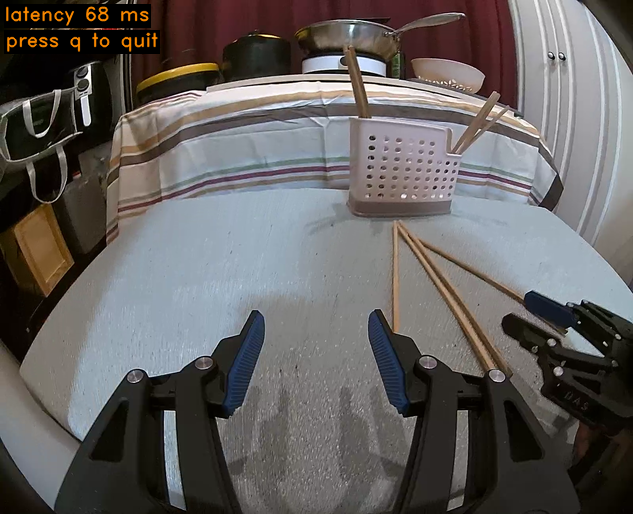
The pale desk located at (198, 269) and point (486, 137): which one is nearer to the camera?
the pale desk located at (198, 269)
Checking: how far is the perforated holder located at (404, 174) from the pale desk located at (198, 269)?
0.305 meters
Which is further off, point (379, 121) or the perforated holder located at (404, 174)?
the perforated holder located at (404, 174)
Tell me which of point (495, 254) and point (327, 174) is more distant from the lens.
point (327, 174)
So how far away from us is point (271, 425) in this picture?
0.125 meters
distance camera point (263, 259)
0.273 meters
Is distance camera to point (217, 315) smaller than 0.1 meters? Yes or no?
no
